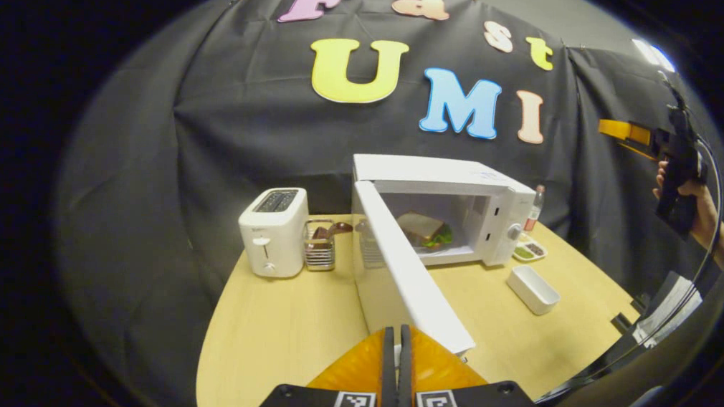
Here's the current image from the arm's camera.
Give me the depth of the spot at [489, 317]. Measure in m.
0.380m
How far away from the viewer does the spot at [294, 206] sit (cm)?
54.1cm
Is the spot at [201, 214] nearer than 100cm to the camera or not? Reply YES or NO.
YES
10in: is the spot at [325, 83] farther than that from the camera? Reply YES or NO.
YES
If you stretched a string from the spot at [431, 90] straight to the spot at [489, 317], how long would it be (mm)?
852mm
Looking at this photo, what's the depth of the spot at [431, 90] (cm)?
74.1cm
